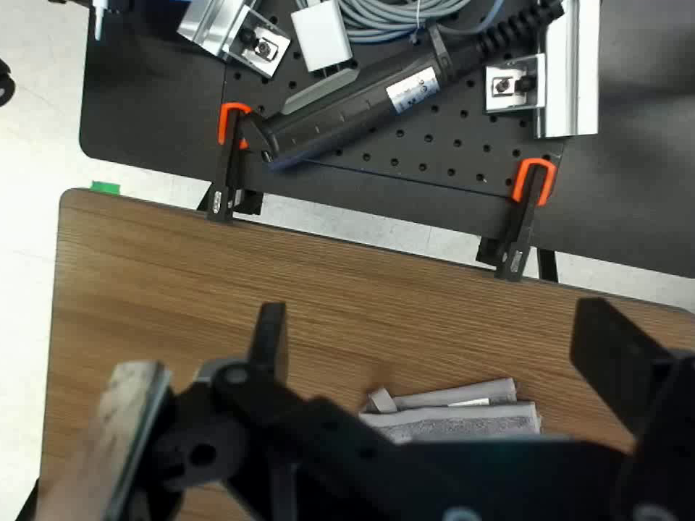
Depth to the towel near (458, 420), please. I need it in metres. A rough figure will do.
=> 0.53 m
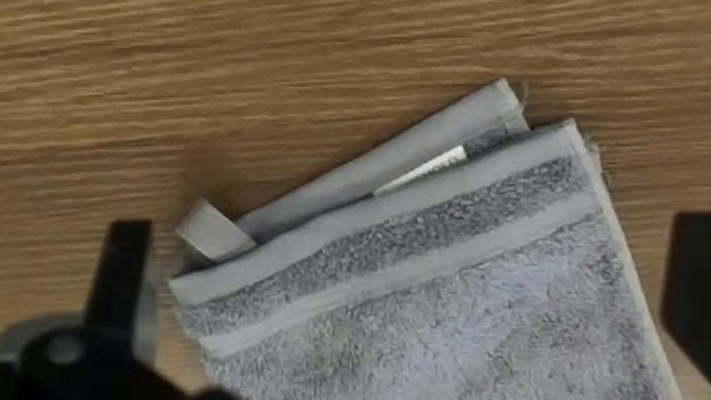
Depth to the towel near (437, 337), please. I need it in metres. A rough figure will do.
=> 0.42 m
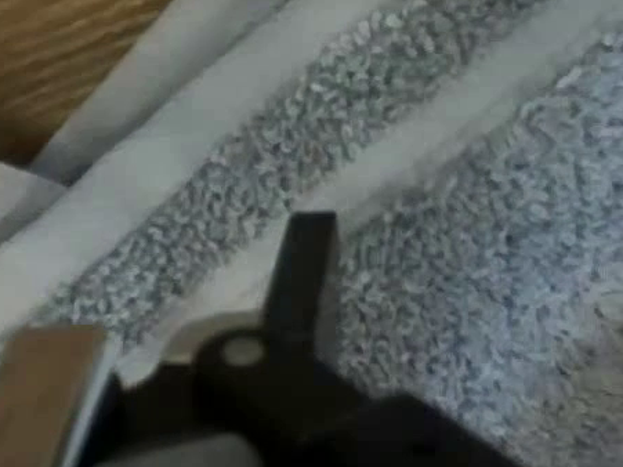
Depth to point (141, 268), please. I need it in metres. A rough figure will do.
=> 0.20 m
